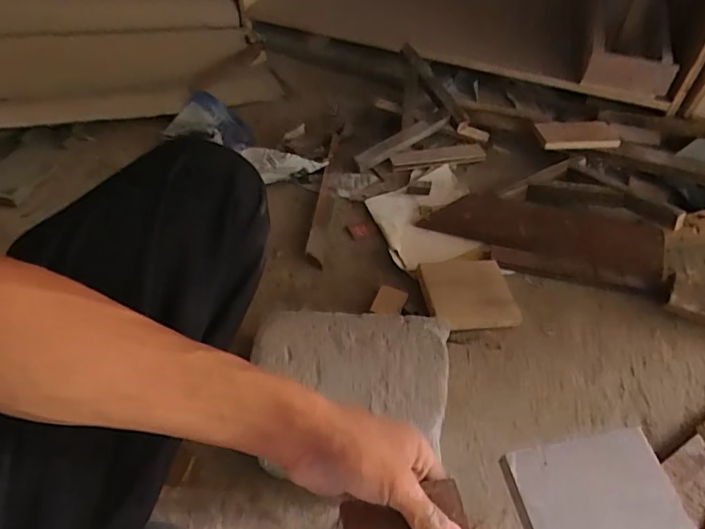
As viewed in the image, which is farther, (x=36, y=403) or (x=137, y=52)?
(x=137, y=52)

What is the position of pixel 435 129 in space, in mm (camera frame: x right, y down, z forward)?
(154, -250, 951)

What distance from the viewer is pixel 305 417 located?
32.8 centimetres

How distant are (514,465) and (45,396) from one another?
308 millimetres

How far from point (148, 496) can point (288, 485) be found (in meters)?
0.180

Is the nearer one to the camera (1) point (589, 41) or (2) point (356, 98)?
(2) point (356, 98)

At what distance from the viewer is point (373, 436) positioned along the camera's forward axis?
33.2cm

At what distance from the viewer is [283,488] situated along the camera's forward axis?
0.599 metres

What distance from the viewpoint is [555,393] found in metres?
0.692

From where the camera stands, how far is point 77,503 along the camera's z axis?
0.348 meters

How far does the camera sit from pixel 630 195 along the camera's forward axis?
0.862 metres

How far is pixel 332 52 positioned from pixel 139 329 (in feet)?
2.978

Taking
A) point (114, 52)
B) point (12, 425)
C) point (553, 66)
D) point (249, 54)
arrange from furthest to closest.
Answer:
point (553, 66) > point (249, 54) > point (114, 52) > point (12, 425)

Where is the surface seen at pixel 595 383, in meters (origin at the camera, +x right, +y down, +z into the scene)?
(0.333, 0.163, 0.703)

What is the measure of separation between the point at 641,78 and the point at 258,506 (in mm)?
967

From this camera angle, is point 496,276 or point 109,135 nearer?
point 496,276

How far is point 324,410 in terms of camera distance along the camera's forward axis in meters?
0.331

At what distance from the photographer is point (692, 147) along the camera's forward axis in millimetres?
937

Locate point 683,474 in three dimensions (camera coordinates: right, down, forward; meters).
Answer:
(0.392, 0.248, 0.607)

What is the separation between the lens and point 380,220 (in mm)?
850

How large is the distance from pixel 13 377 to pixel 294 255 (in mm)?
532

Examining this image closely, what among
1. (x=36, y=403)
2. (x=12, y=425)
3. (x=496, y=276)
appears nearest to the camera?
(x=36, y=403)

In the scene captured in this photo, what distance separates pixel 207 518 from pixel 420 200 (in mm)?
581
